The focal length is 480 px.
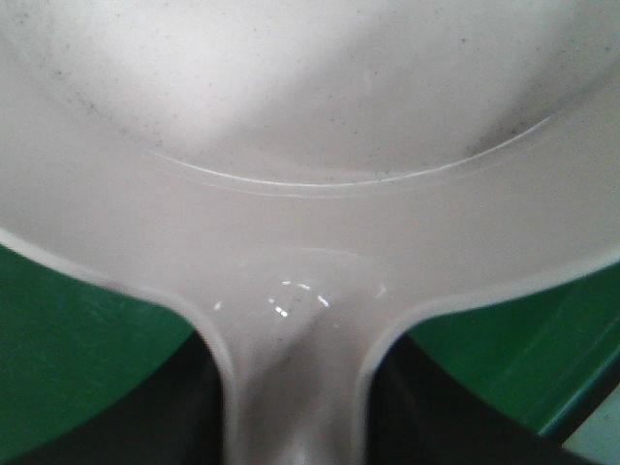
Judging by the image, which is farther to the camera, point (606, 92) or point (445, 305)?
point (606, 92)

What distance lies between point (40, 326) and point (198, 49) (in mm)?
138

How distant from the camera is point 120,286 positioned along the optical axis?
0.102 metres

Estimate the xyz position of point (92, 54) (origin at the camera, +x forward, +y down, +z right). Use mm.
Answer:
(138, -45, -58)

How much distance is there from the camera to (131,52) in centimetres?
13.6

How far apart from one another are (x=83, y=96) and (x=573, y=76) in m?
0.141

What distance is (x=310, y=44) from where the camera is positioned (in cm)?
12.9

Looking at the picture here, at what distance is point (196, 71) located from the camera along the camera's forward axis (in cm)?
14.0

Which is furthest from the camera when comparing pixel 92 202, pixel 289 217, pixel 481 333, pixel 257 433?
pixel 481 333

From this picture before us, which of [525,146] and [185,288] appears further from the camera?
[525,146]

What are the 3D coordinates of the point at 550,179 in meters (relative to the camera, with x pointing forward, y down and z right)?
(0.110, -0.007, 0.058)

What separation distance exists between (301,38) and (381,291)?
73 mm

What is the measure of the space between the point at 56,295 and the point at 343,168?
0.425ft

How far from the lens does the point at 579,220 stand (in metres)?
0.099

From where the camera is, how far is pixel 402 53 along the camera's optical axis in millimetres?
132

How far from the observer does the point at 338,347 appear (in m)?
0.094

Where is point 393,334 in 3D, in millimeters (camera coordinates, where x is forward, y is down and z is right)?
(88, 23, 18)

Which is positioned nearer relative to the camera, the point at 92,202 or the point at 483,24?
the point at 92,202

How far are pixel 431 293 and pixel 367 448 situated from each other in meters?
0.032

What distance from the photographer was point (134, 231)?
10.9 cm

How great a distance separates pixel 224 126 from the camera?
145mm

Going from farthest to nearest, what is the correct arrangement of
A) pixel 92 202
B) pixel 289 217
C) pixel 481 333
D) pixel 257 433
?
pixel 481 333 > pixel 289 217 > pixel 92 202 > pixel 257 433

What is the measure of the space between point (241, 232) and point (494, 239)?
0.059 metres
